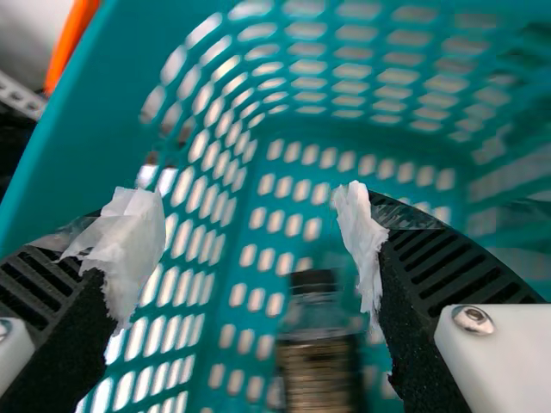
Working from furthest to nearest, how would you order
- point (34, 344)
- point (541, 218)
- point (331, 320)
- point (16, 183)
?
1. point (331, 320)
2. point (541, 218)
3. point (16, 183)
4. point (34, 344)

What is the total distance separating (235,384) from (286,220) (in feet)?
0.49

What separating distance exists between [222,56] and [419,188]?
19.9 centimetres

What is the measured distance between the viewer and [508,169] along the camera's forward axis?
9.22 inches

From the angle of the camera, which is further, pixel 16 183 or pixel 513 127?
pixel 513 127

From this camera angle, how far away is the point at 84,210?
15.8 cm

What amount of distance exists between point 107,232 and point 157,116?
0.12 m

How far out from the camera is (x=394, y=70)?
237 millimetres

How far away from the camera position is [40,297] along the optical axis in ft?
0.27

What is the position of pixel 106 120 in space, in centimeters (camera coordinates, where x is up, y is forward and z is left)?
(4.0, 16.3, 8.3)

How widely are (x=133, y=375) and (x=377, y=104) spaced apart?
26.7 cm

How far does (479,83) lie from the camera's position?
0.760 feet

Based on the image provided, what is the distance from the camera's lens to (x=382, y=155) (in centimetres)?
30.8

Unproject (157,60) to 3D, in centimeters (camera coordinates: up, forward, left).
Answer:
(8.0, 19.0, 6.7)

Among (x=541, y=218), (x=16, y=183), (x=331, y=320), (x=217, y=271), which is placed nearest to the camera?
(x=16, y=183)

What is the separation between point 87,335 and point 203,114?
189mm

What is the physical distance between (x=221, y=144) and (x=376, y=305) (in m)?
0.21

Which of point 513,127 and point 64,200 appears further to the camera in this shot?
point 513,127

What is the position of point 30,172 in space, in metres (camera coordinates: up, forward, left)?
(0.011, 0.130, 0.096)

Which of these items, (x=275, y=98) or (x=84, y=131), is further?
(x=275, y=98)

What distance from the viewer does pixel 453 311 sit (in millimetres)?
69

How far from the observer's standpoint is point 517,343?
62 millimetres

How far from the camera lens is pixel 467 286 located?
0.08m
